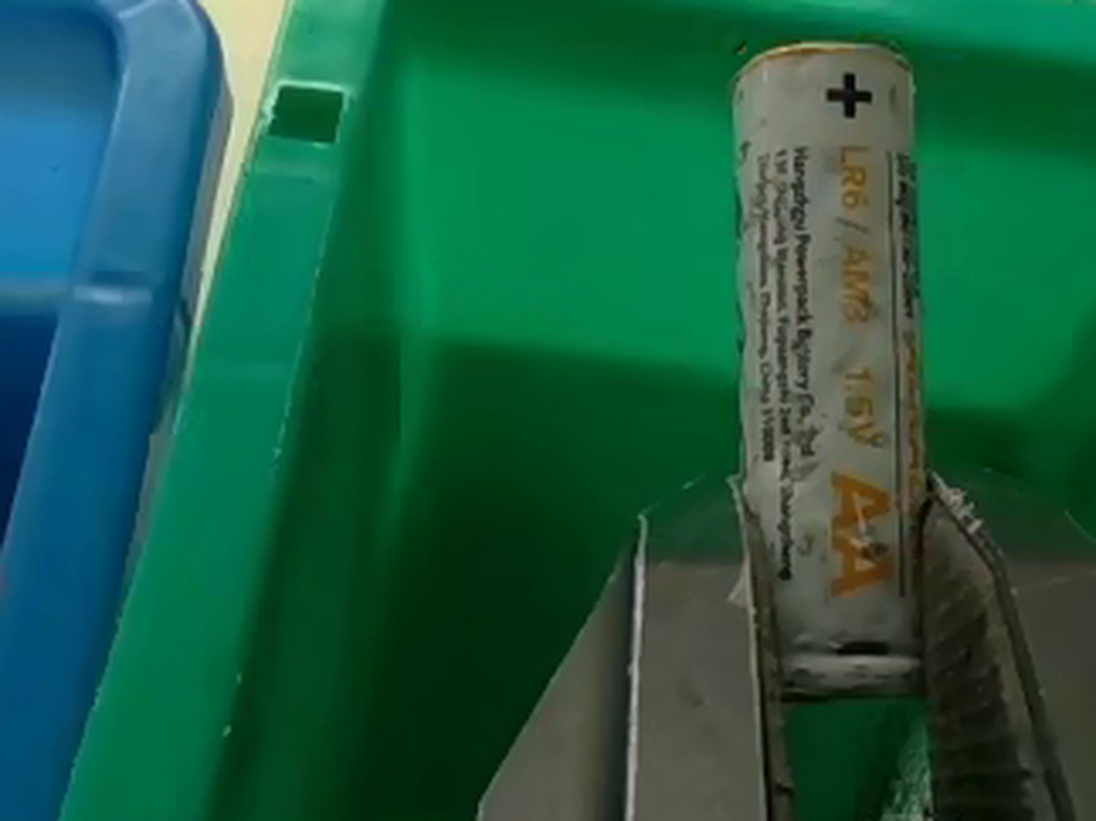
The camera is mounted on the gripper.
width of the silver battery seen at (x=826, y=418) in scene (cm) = 1.3
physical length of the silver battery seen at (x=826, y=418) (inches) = 1.9
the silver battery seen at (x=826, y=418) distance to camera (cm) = 9.4
